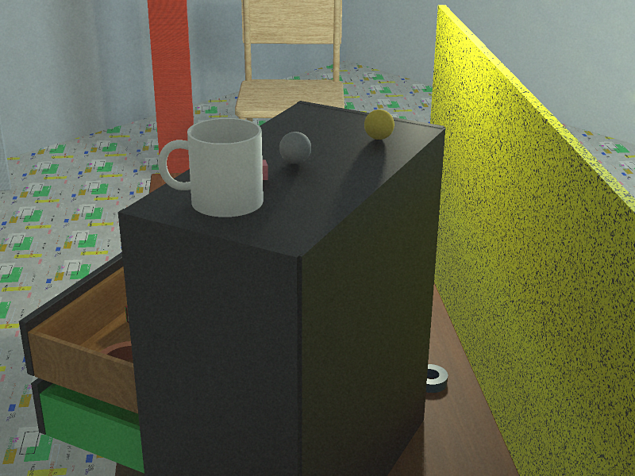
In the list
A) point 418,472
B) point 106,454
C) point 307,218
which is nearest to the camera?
point 307,218

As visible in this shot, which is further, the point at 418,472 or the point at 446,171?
the point at 446,171

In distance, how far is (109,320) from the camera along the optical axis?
1472 millimetres

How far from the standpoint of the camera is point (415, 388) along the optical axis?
153.0cm

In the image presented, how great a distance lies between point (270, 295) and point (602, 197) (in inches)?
25.47

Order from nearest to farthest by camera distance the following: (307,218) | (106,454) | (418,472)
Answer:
(307,218)
(106,454)
(418,472)

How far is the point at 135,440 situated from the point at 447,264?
133.2cm

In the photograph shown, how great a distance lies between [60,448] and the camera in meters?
2.58

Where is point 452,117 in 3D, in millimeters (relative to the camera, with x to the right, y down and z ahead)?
(341, -303, 2347)

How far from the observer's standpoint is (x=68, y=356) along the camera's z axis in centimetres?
129.6

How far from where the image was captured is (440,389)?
1.69 meters

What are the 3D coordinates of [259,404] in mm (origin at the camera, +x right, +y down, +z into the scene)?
(-70, 203, 1134)

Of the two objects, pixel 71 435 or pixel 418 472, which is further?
pixel 418 472

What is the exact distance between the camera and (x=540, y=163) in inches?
67.64

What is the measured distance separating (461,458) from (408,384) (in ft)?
0.54

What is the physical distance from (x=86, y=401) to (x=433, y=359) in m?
0.67

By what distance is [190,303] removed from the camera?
3.666 feet

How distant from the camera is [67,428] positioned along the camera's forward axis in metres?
1.37

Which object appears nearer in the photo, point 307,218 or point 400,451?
point 307,218

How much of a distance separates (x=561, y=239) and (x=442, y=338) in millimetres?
344

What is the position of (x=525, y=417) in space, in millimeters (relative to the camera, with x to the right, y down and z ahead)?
(419, 361, 1872)

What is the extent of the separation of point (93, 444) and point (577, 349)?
807mm

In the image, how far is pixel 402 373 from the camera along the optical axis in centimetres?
144.8
